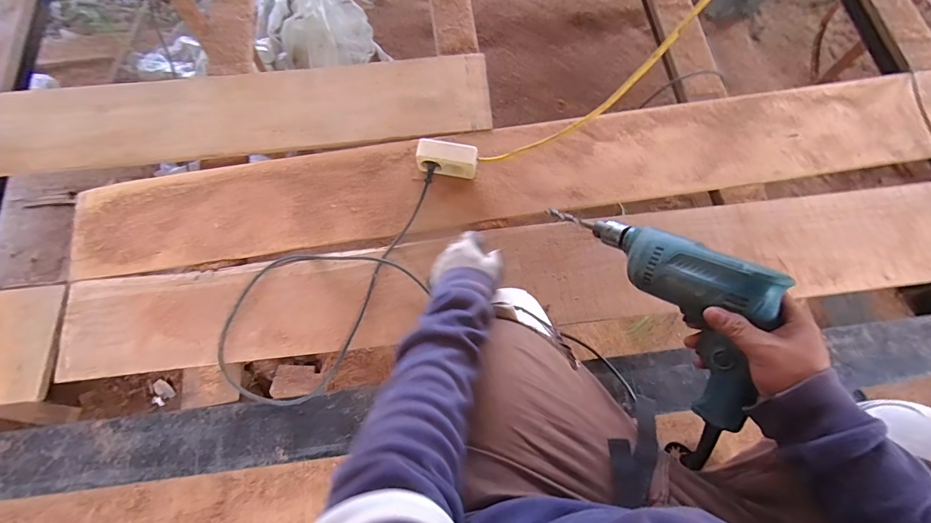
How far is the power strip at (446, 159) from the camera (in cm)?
73.9
